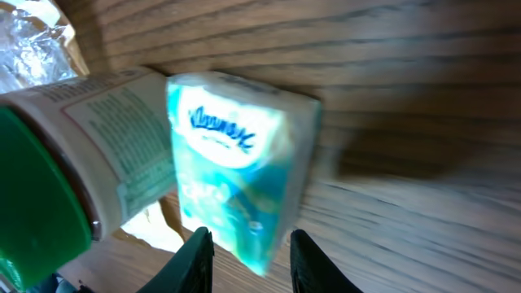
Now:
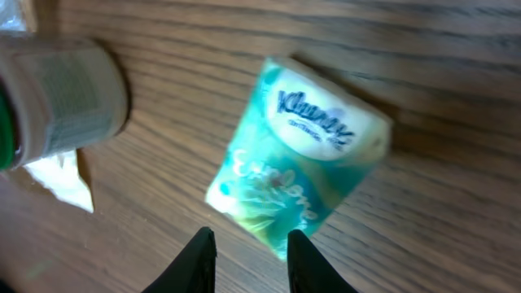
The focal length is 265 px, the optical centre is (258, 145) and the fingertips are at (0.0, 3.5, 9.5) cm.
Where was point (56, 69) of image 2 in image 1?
[113, 111]
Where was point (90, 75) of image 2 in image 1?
[152, 108]
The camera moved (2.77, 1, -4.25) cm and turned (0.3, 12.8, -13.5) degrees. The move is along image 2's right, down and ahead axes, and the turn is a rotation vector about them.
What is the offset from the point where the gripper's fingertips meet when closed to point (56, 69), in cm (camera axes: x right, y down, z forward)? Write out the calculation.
Same point in image 1: (113, 111)
Lens distortion: small, but the parallax is too slight for a reliable depth
Depth by eye ~ 12.7 cm
Right of the camera = (x - centre x) * depth / focal length = (56 - 258) * 12.7 / 265 = -9.7 cm
Down from the camera = (y - centre y) * depth / focal length = (69 - 145) * 12.7 / 265 = -3.6 cm
From the fingertips = (right, down, depth) - fingertips = (-9.7, -3.6, 12.7) - (0.0, 3.5, 9.5) = (-9.7, -7.1, 3.2) cm
Is that point where the fingertips would close? no
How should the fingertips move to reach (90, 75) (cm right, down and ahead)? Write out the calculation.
Same point in image 1: (152, 108)
Lens distortion: small
Corrected for the turn = (152, 108) rotated by (-0.3, -12.8, 13.5) degrees = (90, 71)
Disparity in y = 71 - 75 = -4 px, too small to triangulate
Depth by eye ~ 14.1 cm
Right of the camera = (x - centre x) * depth / focal length = (90 - 258) * 14.1 / 265 = -8.9 cm
Down from the camera = (y - centre y) * depth / focal length = (75 - 145) * 14.1 / 265 = -3.7 cm
From the fingertips = (right, down, depth) - fingertips = (-8.9, -3.7, 14.1) - (0.0, 3.5, 9.5) = (-8.9, -7.2, 4.6) cm
Is that point where the fingertips would close? no
